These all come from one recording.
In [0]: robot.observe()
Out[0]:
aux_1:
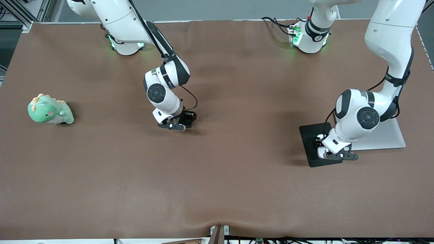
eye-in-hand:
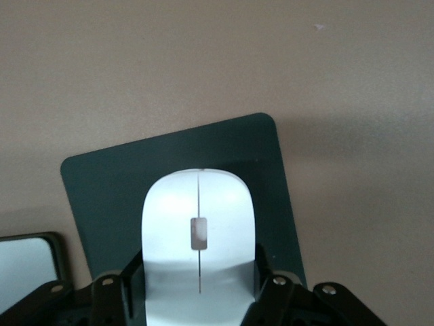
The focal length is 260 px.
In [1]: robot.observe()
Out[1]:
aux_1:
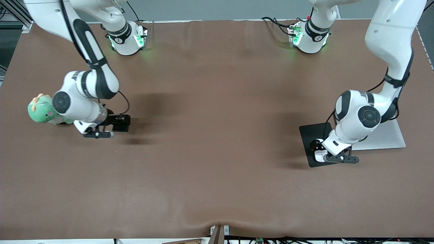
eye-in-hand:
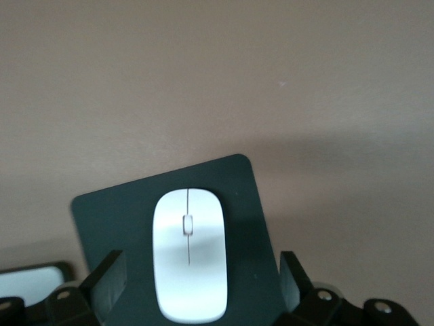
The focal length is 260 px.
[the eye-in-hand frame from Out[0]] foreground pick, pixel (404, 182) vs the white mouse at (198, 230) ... the white mouse at (198, 230)
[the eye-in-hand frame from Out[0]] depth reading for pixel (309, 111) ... 19 centimeters
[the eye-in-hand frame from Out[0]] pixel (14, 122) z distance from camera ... 19 centimeters
